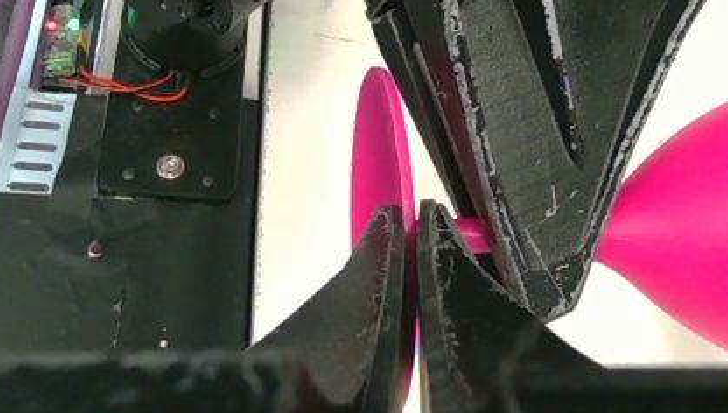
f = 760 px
The picture puts the spot at (32, 63) at a depth of forty-one centimetres.
The spot at (160, 55) appears at a camera distance of forty-one centimetres.
Between the spot at (315, 140) and the spot at (686, 46), the one more in the foreground is the spot at (315, 140).
